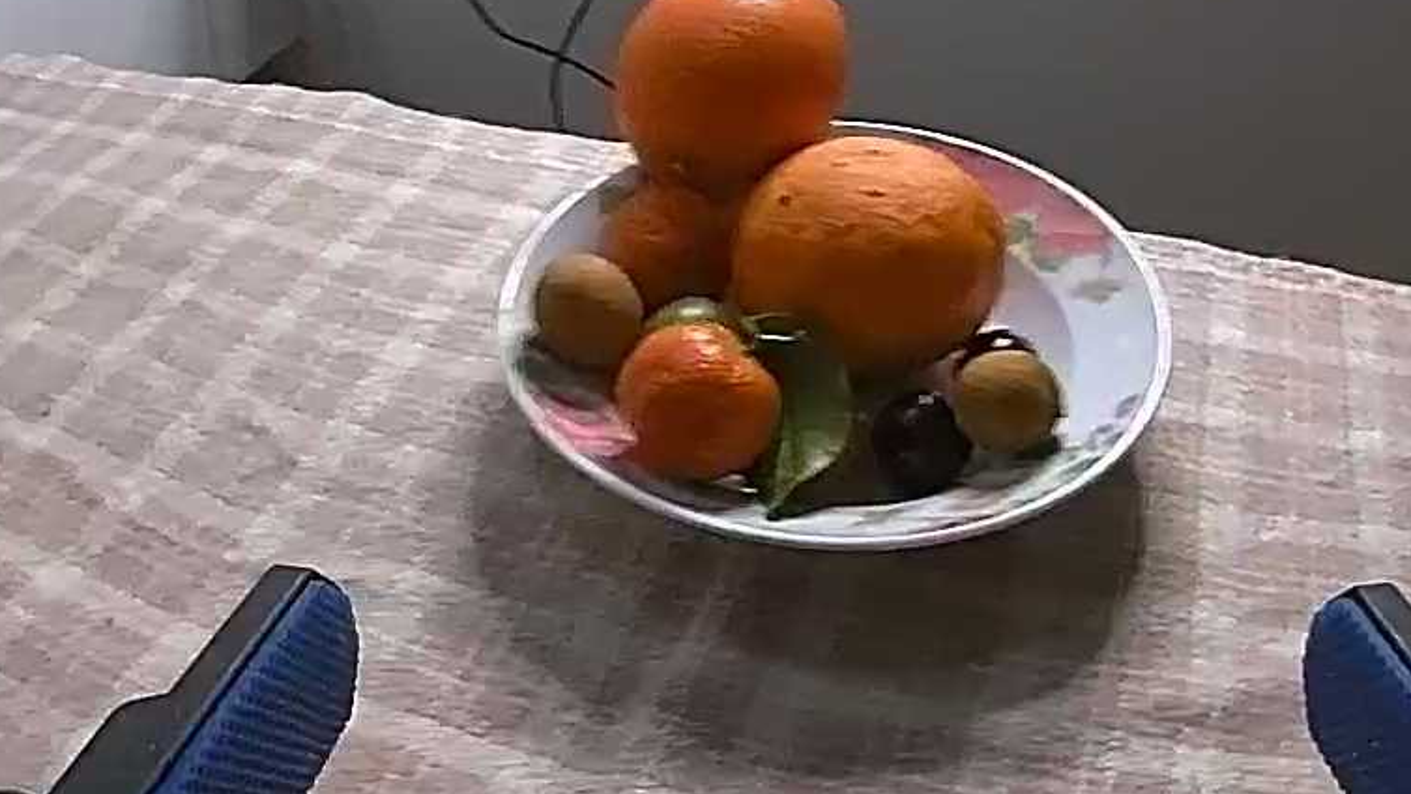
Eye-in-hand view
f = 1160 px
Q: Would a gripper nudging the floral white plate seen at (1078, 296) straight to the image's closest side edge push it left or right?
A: right
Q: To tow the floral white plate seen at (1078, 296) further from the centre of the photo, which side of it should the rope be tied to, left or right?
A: right
